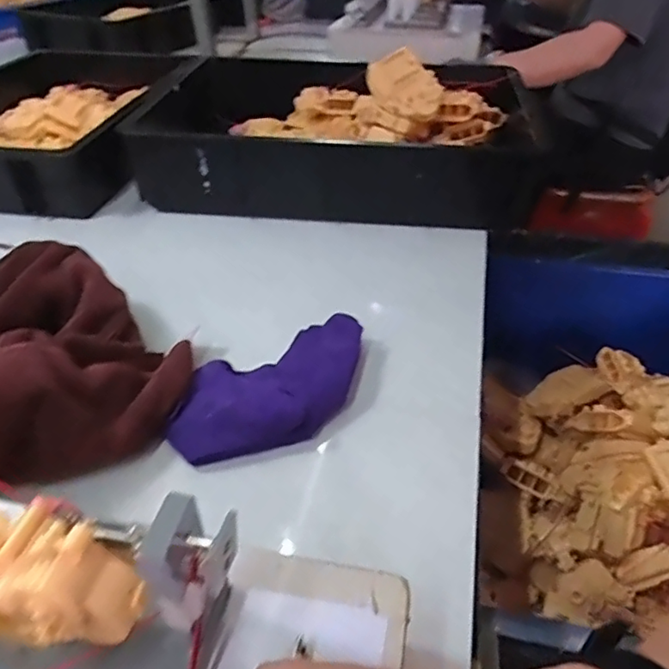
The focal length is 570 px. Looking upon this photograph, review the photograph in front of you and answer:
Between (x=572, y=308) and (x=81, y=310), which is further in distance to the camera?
(x=572, y=308)

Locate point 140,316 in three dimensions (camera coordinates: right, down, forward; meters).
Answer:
(-0.188, -0.017, 0.551)

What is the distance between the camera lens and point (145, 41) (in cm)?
129.8

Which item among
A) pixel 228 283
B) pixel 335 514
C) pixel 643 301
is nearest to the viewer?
pixel 335 514

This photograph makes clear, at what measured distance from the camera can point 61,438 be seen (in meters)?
0.371

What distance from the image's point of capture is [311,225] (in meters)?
0.691

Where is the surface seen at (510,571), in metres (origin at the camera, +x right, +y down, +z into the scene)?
(0.189, 0.254, 0.610)

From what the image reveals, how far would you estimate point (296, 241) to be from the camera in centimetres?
65.8

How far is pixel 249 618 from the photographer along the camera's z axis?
0.260 meters

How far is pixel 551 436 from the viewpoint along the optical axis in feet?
2.518

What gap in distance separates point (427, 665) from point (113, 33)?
1366 mm

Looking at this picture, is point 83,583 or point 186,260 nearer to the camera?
point 83,583

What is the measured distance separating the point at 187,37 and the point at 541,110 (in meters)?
0.817

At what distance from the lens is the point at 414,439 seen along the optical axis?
0.438m

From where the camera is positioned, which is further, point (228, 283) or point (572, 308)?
point (572, 308)

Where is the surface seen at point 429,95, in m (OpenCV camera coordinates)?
(0.121, -0.306, 0.725)

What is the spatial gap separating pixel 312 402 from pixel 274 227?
318 millimetres

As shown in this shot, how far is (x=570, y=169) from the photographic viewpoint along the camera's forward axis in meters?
1.324

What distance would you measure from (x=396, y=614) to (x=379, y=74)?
662 mm

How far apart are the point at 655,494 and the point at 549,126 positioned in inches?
38.64

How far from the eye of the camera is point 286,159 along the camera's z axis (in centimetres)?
66.6

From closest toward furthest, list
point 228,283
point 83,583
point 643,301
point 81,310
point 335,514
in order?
point 83,583 → point 335,514 → point 81,310 → point 228,283 → point 643,301

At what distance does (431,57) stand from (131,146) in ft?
2.565
